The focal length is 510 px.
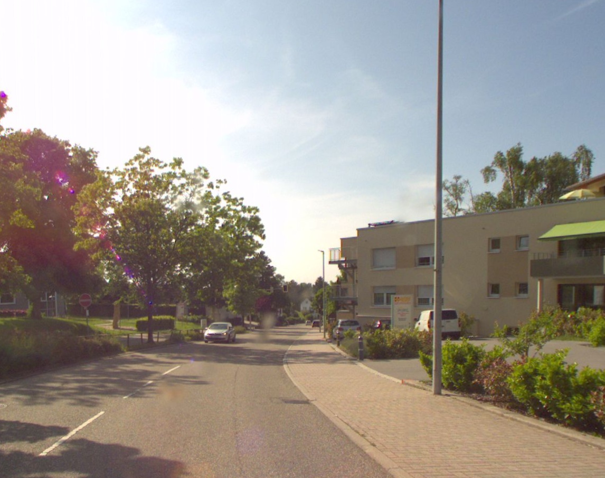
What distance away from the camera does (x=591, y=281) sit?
34.6 m

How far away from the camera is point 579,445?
6616mm

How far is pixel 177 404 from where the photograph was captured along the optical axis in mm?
8948

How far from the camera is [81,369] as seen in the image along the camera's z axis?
48.3 ft

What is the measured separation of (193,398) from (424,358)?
559 cm

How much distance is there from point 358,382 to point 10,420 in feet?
27.9

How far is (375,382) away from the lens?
1312 cm

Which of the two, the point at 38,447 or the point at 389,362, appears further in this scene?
the point at 389,362

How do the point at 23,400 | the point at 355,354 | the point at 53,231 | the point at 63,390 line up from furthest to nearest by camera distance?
the point at 53,231 > the point at 355,354 > the point at 63,390 > the point at 23,400

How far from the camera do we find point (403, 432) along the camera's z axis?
7.19 m

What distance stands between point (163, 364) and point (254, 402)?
8688 mm

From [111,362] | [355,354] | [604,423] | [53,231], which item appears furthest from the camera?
[53,231]

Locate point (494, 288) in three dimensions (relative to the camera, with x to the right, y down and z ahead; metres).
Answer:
(11.93, 3.49, 38.21)

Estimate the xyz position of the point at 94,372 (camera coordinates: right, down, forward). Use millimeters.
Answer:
(-6117, 3834, 13965)

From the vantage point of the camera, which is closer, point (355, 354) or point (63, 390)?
point (63, 390)

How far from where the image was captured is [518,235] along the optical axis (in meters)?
37.2

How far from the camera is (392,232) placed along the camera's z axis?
140ft

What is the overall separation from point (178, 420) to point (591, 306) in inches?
1306

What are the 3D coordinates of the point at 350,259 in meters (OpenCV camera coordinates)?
(3.93, 2.01, 51.53)

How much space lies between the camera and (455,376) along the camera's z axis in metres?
11.1

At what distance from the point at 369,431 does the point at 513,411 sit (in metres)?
2.60

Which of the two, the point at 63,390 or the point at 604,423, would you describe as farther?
the point at 63,390

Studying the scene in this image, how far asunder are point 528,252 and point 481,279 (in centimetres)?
306
